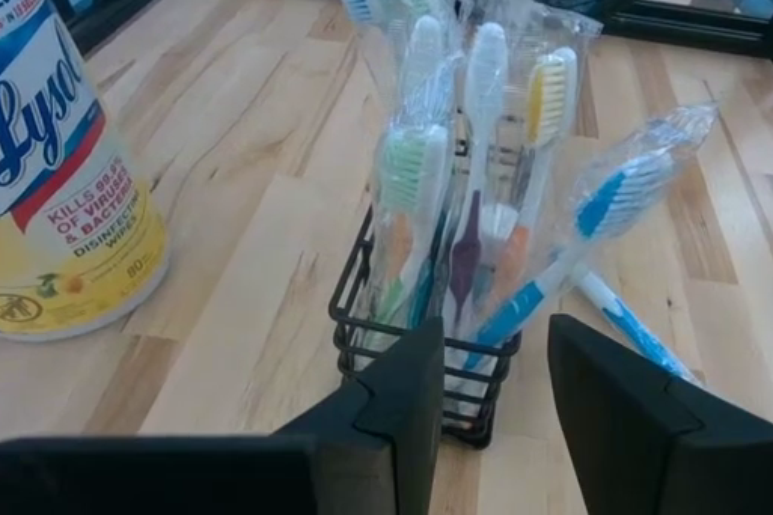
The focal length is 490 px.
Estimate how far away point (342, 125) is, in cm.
42.6
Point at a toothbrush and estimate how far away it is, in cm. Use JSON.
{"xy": [488, 53], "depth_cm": 14.9}
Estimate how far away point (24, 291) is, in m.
0.237
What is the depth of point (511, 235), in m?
0.178
